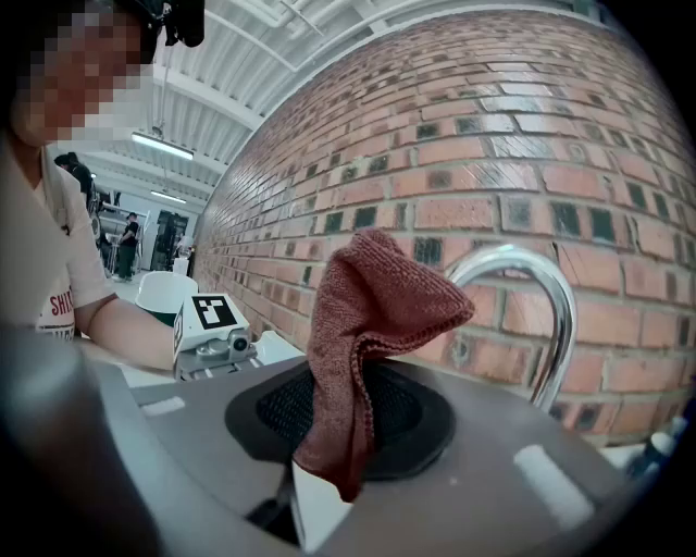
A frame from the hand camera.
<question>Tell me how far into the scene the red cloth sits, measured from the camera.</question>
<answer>85 millimetres</answer>
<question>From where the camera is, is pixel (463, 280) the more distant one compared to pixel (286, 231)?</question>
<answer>no</answer>
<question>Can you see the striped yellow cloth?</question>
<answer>no</answer>
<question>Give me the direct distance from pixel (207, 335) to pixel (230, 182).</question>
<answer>1996 millimetres</answer>
